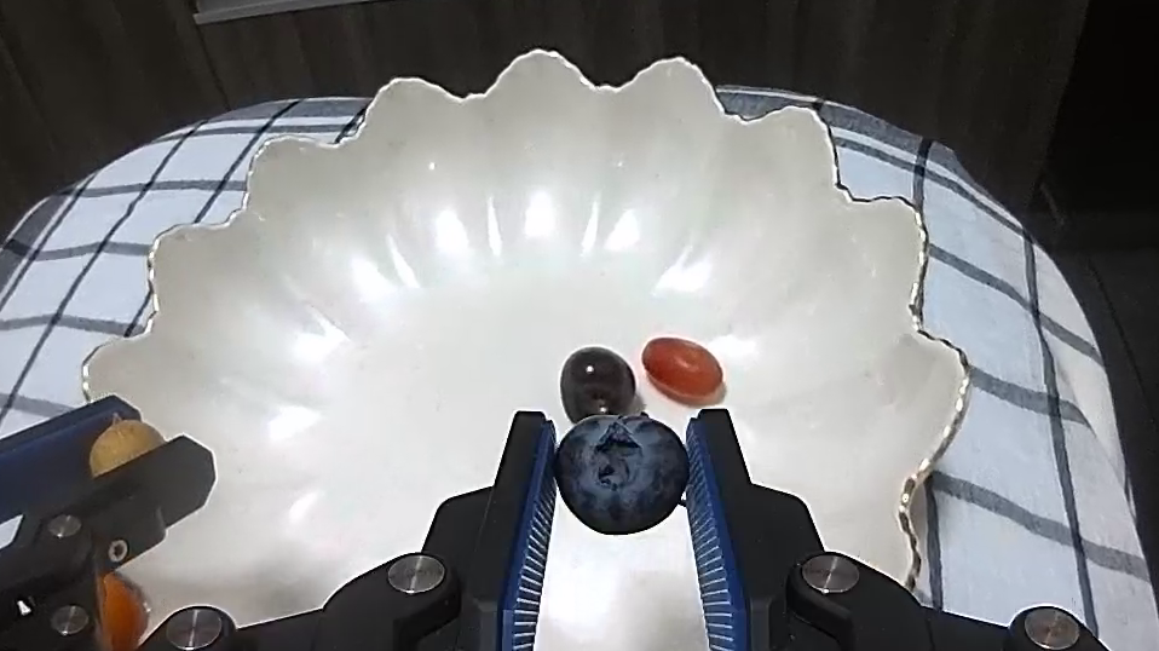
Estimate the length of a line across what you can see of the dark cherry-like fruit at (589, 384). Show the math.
True size ≈ 2.4 cm
Endpoints: (561, 389), (634, 377)
Size in the image = √((634 - 561)² + (389 - 377)²) = 74 px
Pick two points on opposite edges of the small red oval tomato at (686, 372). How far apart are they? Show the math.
True size ≈ 3.1 cm
Endpoints: (642, 350), (723, 391)
Size in the image = √((723 - 642)² + (391 - 350)²) = 91 px
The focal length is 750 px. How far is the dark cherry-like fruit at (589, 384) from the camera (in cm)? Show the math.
Depth = focal length × true size / size in the image = 750 × 2.4 / 74 = 24.3 cm
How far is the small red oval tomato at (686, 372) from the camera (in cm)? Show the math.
Depth = focal length × true size / size in the image = 750 × 3.1 / 91 = 25.5 cm
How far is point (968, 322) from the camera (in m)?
0.271
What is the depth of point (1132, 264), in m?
0.580
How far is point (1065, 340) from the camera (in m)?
0.266
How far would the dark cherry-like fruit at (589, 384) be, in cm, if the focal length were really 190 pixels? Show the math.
Depth = focal length × true size / size in the image = 190 × 2.4 / 74 = 6.2 cm
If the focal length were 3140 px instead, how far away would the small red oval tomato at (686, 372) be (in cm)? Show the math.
Depth = focal length × true size / size in the image = 3140 × 3.1 / 91 = 107.0 cm
